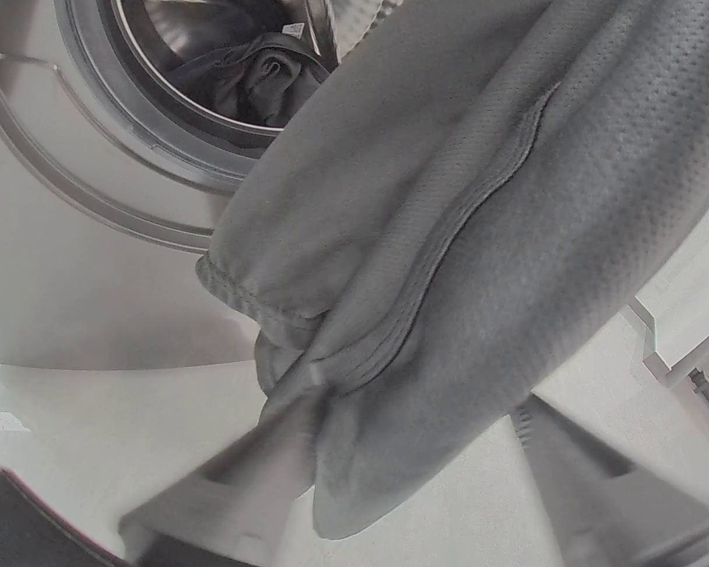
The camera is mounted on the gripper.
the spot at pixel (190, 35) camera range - 30.7 cm
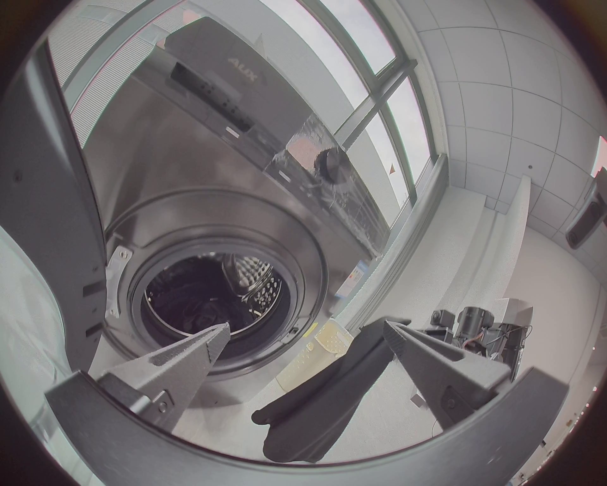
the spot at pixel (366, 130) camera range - 108.9 cm
